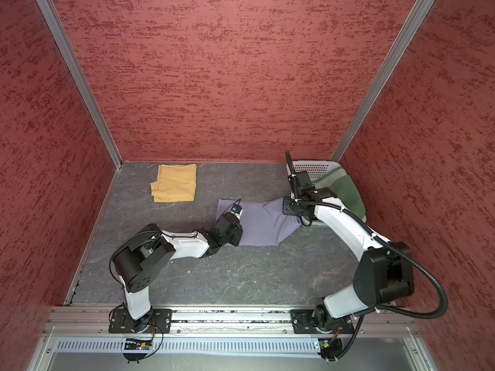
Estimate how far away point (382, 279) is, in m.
0.44
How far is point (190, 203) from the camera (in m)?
1.07
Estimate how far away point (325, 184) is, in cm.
111.2
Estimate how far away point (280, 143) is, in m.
1.18
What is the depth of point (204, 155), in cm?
125.1
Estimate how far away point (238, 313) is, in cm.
78.2
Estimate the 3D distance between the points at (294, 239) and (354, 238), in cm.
48.0
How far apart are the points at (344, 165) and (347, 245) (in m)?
0.79
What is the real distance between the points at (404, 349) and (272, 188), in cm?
73.9
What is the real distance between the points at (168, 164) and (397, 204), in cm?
103.7
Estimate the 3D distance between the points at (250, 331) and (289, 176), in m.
0.53
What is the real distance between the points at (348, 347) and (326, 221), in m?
0.45
